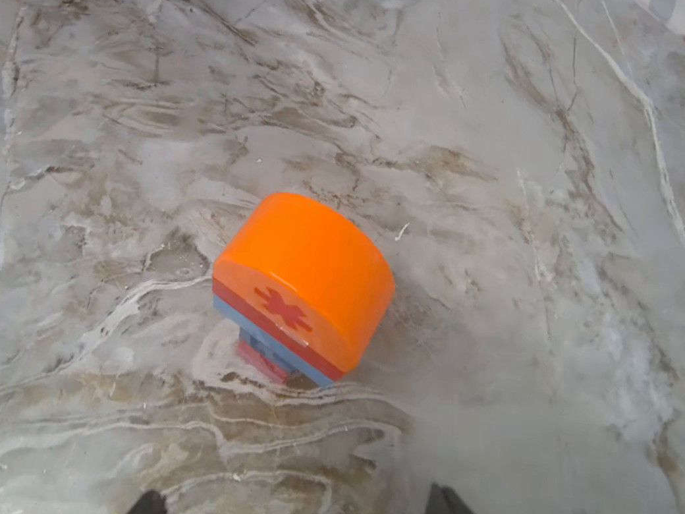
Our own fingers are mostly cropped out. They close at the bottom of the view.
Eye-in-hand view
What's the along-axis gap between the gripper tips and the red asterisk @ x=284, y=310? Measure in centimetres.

About 7.0 centimetres.

